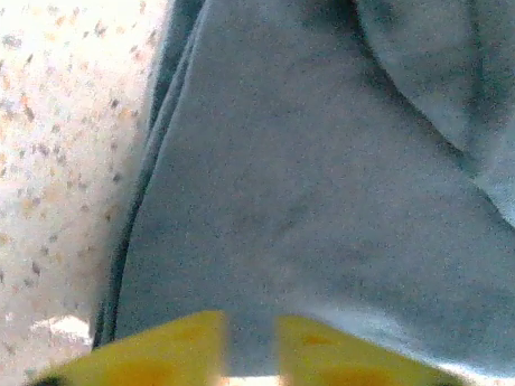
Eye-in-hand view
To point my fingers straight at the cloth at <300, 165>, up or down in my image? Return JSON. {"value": "up"}
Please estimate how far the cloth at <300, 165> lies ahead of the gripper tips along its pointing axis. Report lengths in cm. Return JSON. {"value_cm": 5.8}
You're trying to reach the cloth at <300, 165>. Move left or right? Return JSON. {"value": "right"}
